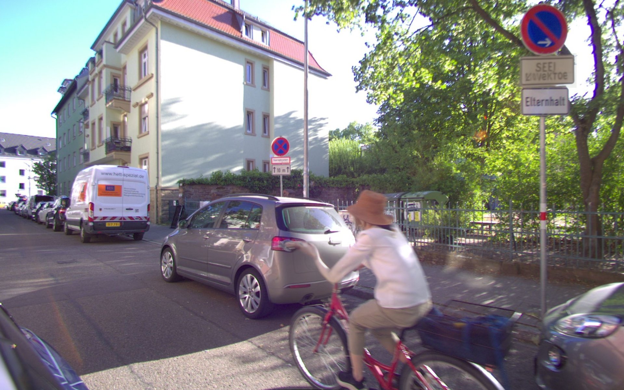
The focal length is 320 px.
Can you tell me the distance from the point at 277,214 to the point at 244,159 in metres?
18.3

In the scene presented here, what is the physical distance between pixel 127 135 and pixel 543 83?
23806mm

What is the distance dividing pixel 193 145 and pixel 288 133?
24.1ft

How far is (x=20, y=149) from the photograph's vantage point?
240ft

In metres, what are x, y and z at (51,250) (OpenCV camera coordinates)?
(-7.44, 1.60, 9.43)

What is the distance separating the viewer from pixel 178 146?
18.6 metres

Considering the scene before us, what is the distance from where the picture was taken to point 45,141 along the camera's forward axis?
262 ft

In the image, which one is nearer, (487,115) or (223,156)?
(487,115)

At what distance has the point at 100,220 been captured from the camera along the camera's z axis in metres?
11.0

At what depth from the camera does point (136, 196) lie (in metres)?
11.9

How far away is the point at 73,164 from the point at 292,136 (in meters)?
27.7

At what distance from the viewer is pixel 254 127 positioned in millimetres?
22419

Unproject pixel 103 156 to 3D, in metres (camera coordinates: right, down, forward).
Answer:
(-14.40, -2.59, 22.88)

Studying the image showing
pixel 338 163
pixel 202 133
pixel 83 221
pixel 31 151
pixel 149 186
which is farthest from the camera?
pixel 31 151

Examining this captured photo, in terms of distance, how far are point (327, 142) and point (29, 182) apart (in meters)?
80.3

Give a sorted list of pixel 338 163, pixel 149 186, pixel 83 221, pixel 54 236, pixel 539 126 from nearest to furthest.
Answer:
pixel 83 221 → pixel 149 186 → pixel 54 236 → pixel 539 126 → pixel 338 163

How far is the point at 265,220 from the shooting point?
4135 millimetres

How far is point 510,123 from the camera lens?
16815 mm

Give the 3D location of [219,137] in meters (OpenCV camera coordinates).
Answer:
(-5.55, -3.45, 20.50)

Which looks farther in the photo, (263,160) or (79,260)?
(263,160)

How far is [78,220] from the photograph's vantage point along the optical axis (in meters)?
11.9

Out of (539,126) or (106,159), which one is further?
(106,159)

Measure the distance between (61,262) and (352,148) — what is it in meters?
25.0
